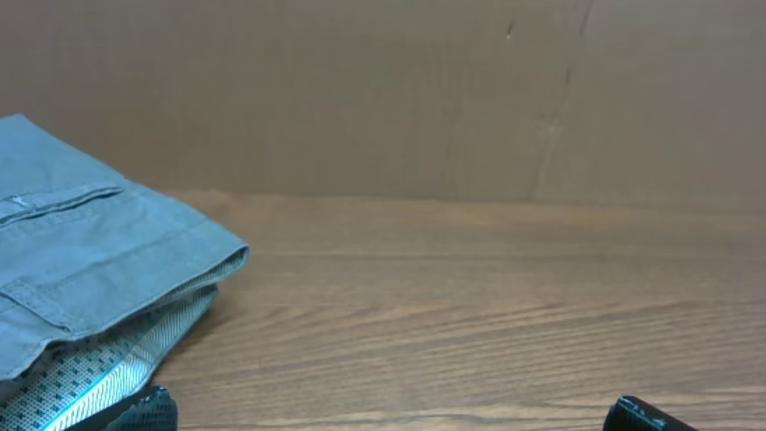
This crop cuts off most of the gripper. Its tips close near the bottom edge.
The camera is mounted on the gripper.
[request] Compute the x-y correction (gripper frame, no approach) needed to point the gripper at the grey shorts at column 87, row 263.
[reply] left by 0.181 metres, down by 0.051 metres
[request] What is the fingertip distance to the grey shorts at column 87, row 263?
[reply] approx. 0.251 metres
